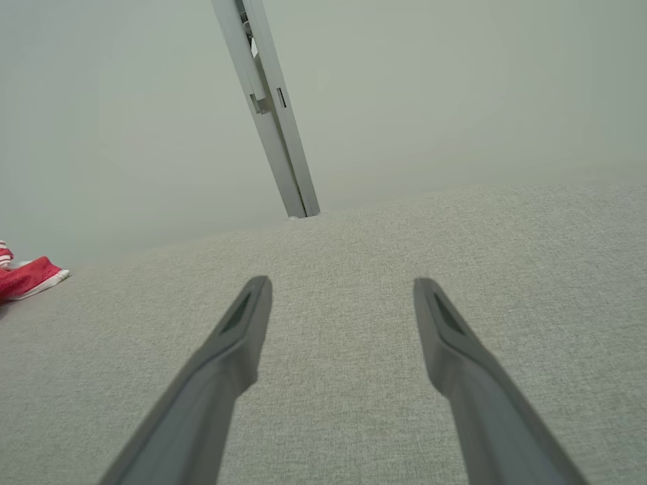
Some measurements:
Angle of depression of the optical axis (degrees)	31
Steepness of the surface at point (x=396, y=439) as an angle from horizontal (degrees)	0
